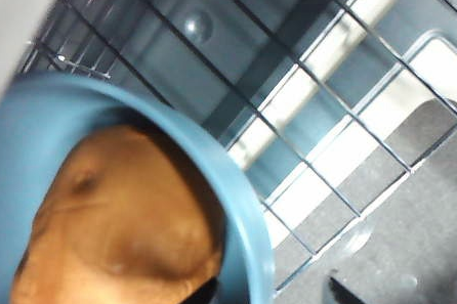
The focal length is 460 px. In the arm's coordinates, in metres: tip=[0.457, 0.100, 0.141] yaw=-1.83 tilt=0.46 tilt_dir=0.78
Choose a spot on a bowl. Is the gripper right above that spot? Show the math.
Bowl: pixel (249, 232)
Spot straight below the gripper: (276, 288)
Error right in the picture ≈ -0.004 m
Error up in the picture ≈ 0.018 m
Picture right, in the arm's axes = (cos(yaw), sin(yaw)) = (cos(-1.83), sin(-1.83)) = (-0.256, -0.967)
Picture up, in the arm's axes = (-sin(yaw), cos(yaw)) = (0.967, -0.256)
Move = error right * picture right + error up * picture up = -0.004 * (-0.256, -0.967) + 0.018 * (0.967, -0.256) = (0.018, -0.001) m
Goal = tip + move = (0.457, 0.100) + (0.018, -0.001) = (0.475, 0.099) m
Length of the move = sqrt(0.018^2 + (-0.001)^2) = 0.018 m
Lined up (within 0.02 m)? 0.018 < 0.02, so yes
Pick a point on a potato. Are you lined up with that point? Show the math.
Potato: pixel (116, 252)
Spot straight below the gripper: (276, 288)
Error right in the picture ≈ -0.040 m
Error up in the picture ≈ 0.011 m
Picture right, in the arm's axes = (cos(yaw), sin(yaw)) = (cos(-1.83), sin(-1.83)) = (-0.256, -0.967)
Picture up, in the arm's axes = (-sin(yaw), cos(yaw)) = (0.967, -0.256)
Move = error right * picture right + error up * picture up = -0.040 * (-0.256, -0.967) + 0.011 * (0.967, -0.256) = (0.021, 0.036) m
Goal = tip + move = (0.457, 0.100) + (0.021, 0.036) = (0.478, 0.136) m
Length of the move = sqrt(0.021^2 + 0.036^2) = 0.042 m
Lined up (within 0.02 m)? 0.042 >= 0.02, so no
